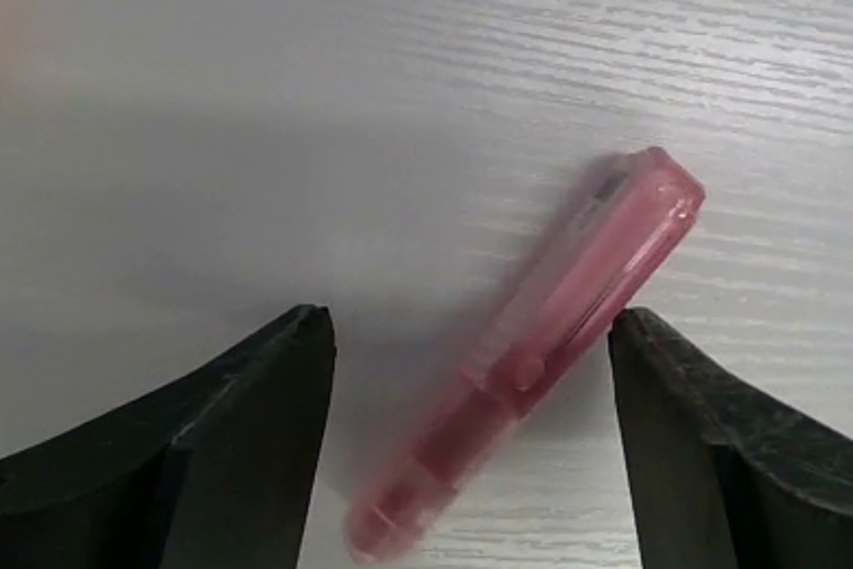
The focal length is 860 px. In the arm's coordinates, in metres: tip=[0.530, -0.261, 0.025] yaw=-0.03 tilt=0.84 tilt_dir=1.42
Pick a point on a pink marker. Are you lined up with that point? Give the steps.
Pink marker: at (635, 211)
Spot straight below the gripper: (464, 321)
Offset right in the picture ~ 0.028 m
Offset up in the picture ~ 0.020 m
Picture right, in the arm's axes = (cos(yaw), sin(yaw)) = (cos(-0.03), sin(-0.03)) = (1.000, -0.030)
Picture up, in the arm's axes = (-sin(yaw), cos(yaw)) = (0.030, 1.000)
Move = offset right * picture right + offset up * picture up = 0.028 * (1.000, -0.030) + 0.020 * (0.030, 1.000) = (0.029, 0.019) m
New position = tip + move = (0.530, -0.261) + (0.029, 0.019) = (0.559, -0.242) m
Distance to move = sqrt(0.029**2 + 0.019**2) = 0.035 m
Lined up (within 0.02 m)? 0.035 >= 0.02, so no
